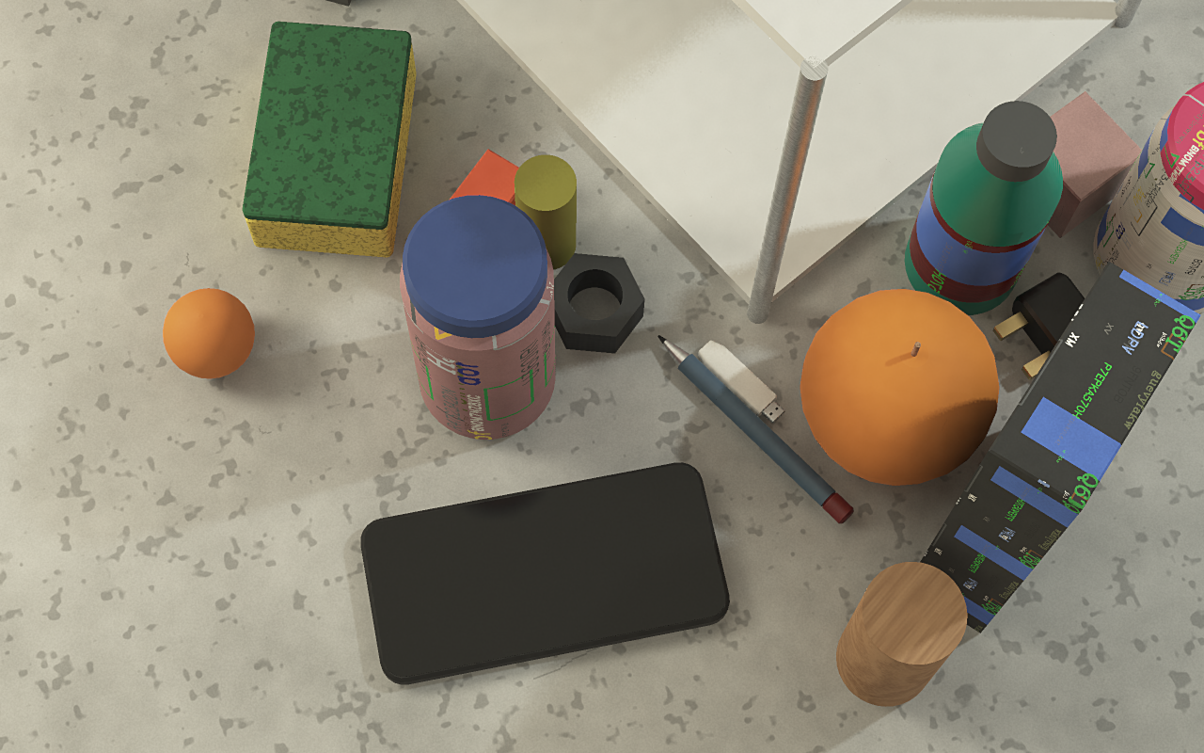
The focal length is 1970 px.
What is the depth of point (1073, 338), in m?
0.699
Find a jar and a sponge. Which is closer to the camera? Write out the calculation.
Jar: pixel (481, 315), depth ≈ 75.3 cm
Sponge: pixel (330, 139), depth ≈ 88.5 cm
Depths: 75.3 < 88.5
Closer to the camera: jar
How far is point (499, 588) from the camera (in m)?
0.841
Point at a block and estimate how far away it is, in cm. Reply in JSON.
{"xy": [1088, 161], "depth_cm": 88.4}
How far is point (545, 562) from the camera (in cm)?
84.6
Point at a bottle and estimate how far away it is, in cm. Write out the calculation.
Location: (986, 208)
Edge pixels: (932, 177), (1044, 230)
Size in pixels = √((1044 - 932)² + (230 - 177)²) = 124 px
Real size ≈ 5.1 cm
Depth = focal length × real size / size in pixels = 1970 × 5.1 / 124 = 81.0 cm
